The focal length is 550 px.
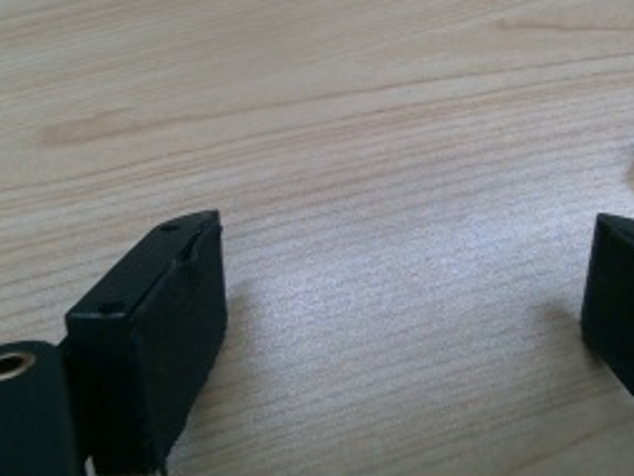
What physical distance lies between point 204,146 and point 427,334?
0.064 m

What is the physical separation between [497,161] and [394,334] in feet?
0.151

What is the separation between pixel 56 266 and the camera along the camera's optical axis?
0.113 meters

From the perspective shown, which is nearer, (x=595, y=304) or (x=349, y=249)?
(x=595, y=304)

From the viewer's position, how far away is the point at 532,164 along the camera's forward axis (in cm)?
11.7

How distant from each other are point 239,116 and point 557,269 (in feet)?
0.255

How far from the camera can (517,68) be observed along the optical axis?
0.130 metres

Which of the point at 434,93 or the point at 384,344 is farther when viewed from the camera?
the point at 434,93

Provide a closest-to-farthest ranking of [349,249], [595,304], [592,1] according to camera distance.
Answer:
[595,304] → [349,249] → [592,1]

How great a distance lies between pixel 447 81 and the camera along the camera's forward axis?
0.129 metres

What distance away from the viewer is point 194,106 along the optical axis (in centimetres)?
13.0

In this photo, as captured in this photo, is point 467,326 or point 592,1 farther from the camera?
point 592,1

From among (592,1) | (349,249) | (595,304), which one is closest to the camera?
(595,304)

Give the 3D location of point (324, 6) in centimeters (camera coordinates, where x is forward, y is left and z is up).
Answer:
(14.4, -0.2, 6.2)

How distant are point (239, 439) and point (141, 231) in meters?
0.047

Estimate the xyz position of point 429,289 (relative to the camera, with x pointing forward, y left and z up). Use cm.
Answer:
(10.5, -2.2, -1.0)

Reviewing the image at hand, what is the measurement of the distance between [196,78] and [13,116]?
0.142 ft

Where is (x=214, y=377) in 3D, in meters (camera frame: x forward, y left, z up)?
(0.100, 0.018, -0.025)

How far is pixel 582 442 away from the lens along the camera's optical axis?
0.091 m

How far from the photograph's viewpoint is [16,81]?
137 mm

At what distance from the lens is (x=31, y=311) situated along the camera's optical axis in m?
0.108

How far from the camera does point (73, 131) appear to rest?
0.421ft

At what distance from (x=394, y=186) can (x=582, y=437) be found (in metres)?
0.059
